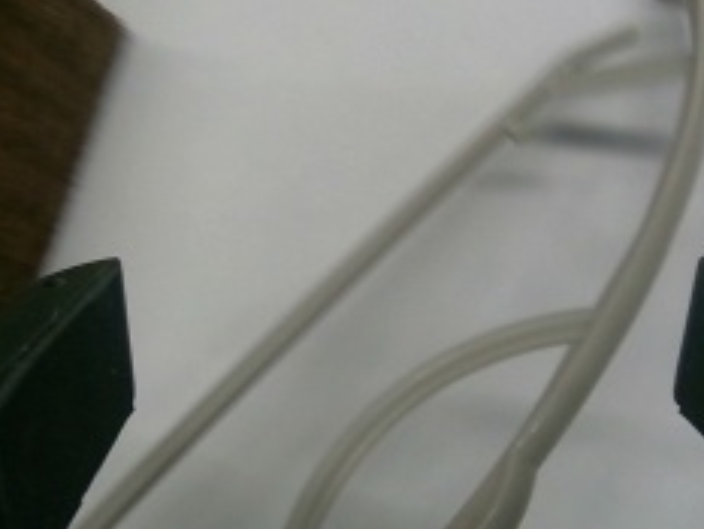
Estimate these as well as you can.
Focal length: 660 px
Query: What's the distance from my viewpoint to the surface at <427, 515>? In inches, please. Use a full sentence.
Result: The surface at <427, 515> lies at roughly 9.4 inches from the camera.
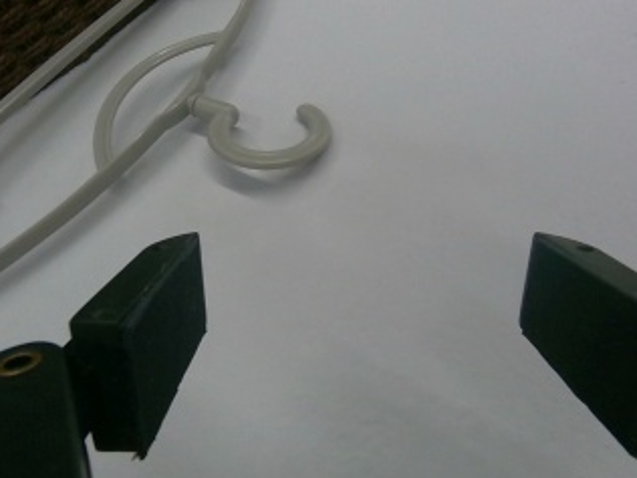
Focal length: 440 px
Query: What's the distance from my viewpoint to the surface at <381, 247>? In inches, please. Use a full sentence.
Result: The surface at <381, 247> lies at roughly 8.1 inches from the camera.
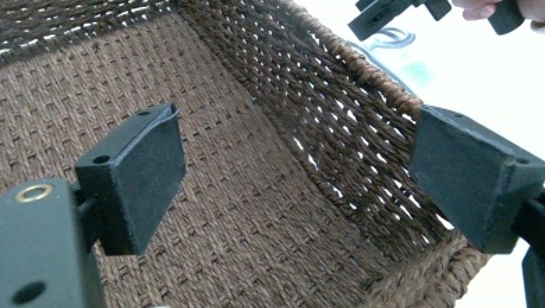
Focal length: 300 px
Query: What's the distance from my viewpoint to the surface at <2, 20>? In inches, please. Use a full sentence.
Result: The surface at <2, 20> lies at roughly 11.0 inches from the camera.
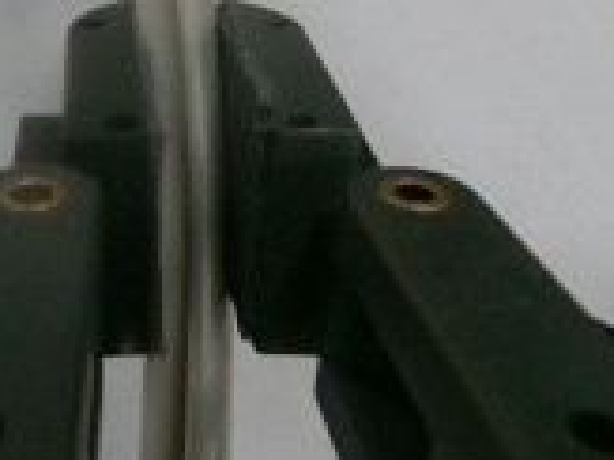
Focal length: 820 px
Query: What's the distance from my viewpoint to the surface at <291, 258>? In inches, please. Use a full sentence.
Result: The surface at <291, 258> lies at roughly 3.6 inches from the camera.
